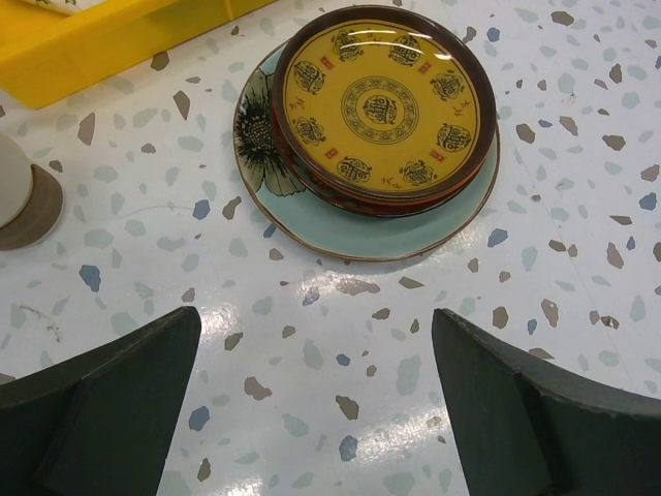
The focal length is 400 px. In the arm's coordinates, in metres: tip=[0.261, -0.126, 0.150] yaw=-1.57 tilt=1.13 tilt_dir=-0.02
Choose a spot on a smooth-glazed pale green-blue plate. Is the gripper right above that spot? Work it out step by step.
Smooth-glazed pale green-blue plate: at (328, 229)
Spot straight below the gripper: (314, 341)
Error right in the picture ≈ 0.009 m
Error up in the picture ≈ 0.075 m
Picture right, in the arm's axes = (cos(yaw), sin(yaw)) = (cos(-1.57), sin(-1.57)) = (0.001, -1.000)
Picture up, in the arm's axes = (-sin(yaw), cos(yaw)) = (1.000, 0.001)
Move = error right × picture right + error up × picture up = 0.009 × (0.001, -1.000) + 0.075 × (1.000, 0.001) = (0.075, -0.009) m
Target = tip + move = (0.261, -0.126) + (0.075, -0.009) = (0.336, -0.135) m
Distance to move = √(0.075² + (-0.009)²) = 0.076 m
Lined up (within 0.02 m)? 0.076 ≥ 0.02, so no
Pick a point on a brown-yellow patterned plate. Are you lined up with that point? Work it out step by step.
Brown-yellow patterned plate: at (384, 103)
Spot straight below the gripper: (314, 341)
Error right in the picture ≈ 0.046 m
Error up in the picture ≈ 0.159 m
Picture right, in the arm's axes = (cos(yaw), sin(yaw)) = (cos(-1.57), sin(-1.57)) = (0.001, -1.000)
Picture up, in the arm's axes = (-sin(yaw), cos(yaw)) = (1.000, 0.001)
Move = error right × picture right + error up × picture up = 0.046 × (0.001, -1.000) + 0.159 × (1.000, 0.001) = (0.159, -0.046) m
Target = tip + move = (0.261, -0.126) + (0.159, -0.046) = (0.420, -0.172) m
Distance to move = √(0.159² + (-0.046)²) = 0.166 m
Lined up (within 0.02 m)? 0.166 ≥ 0.02, so no
